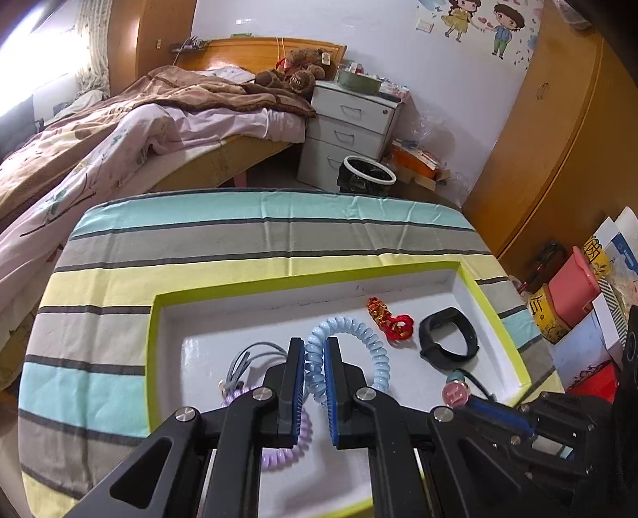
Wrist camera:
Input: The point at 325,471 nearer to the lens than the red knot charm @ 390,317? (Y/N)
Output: Y
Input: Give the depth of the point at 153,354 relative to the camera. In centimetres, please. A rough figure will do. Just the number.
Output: 12
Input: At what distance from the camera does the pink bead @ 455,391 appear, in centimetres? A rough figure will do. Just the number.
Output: 13
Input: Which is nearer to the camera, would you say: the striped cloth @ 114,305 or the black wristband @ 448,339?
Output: striped cloth
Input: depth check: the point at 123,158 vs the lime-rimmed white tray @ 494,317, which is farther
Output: point at 123,158
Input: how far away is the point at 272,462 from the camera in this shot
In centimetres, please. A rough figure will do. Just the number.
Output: 11
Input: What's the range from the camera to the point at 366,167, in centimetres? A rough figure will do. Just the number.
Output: 112
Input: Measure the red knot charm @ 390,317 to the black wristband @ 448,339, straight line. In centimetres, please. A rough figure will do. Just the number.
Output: 7
